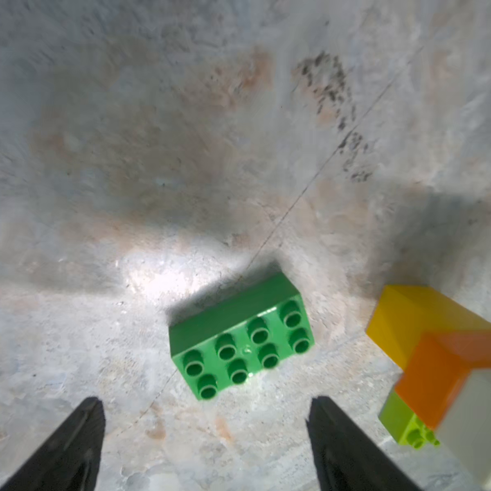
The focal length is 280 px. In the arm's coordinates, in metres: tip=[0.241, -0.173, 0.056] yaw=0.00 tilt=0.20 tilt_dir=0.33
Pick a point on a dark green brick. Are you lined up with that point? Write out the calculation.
Dark green brick: at (239, 338)
Going straight down, the gripper lands at: (194, 346)
Offset right in the image ~ 0.021 m
Offset up in the image ~ 0.000 m
Image right, in the arm's axes = (cos(yaw), sin(yaw)) = (cos(0.00), sin(0.00)) = (1.000, 0.000)
Image up, in the arm's axes = (-sin(yaw), cos(yaw)) = (0.000, 1.000)
Move = offset right * image right + offset up * image up = 0.021 * (1.000, 0.000) + 0.000 * (0.000, 1.000) = (0.021, 0.000) m
Target = tip + move = (0.241, -0.173) + (0.021, 0.000) = (0.262, -0.173) m
Distance to move = sqrt(0.021**2 + 0.000**2) = 0.021 m
Lined up (within 0.02 m)? 0.021 >= 0.02, so no
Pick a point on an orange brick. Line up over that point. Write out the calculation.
Orange brick: at (447, 353)
Going straight down, the gripper lands at: (194, 346)
Offset right in the image ~ 0.093 m
Offset up in the image ~ 0.008 m (as if seen from straight overhead; perspective puts the point's pixel below the landing spot)
Image right, in the arm's axes = (cos(yaw), sin(yaw)) = (cos(0.00), sin(0.00)) = (1.000, 0.000)
Image up, in the arm's axes = (-sin(yaw), cos(yaw)) = (0.000, 1.000)
Move = offset right * image right + offset up * image up = 0.093 * (1.000, 0.000) + 0.008 * (0.000, 1.000) = (0.093, 0.008) m
Target = tip + move = (0.241, -0.173) + (0.093, 0.008) = (0.334, -0.165) m
Distance to move = sqrt(0.093**2 + 0.008**2) = 0.093 m
Lined up before moving (within 0.02 m)? 0.093 >= 0.02, so no
